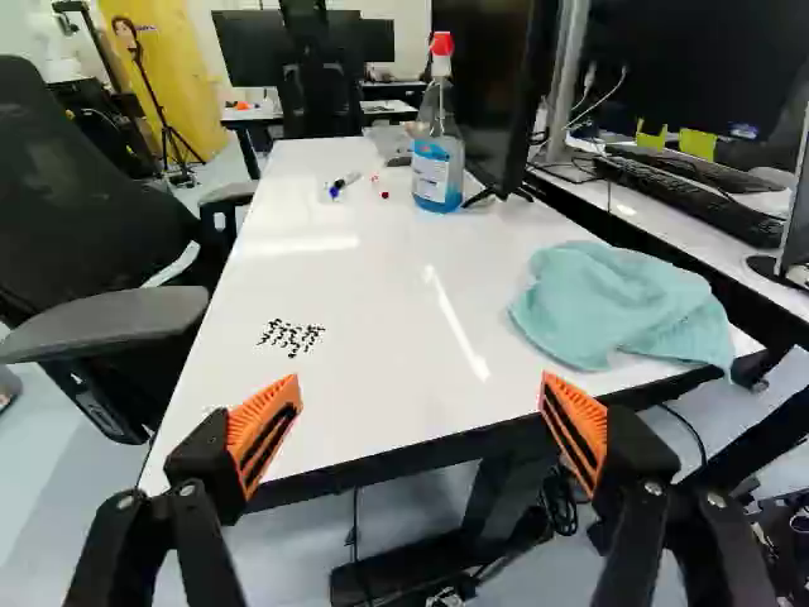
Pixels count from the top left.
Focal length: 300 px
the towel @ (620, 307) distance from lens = 32.7 cm.
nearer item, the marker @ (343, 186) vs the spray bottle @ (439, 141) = The spray bottle.
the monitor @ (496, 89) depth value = 49.6 cm.
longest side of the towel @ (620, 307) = 22.7 cm.
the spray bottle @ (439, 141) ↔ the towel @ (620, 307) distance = 40.1 cm.
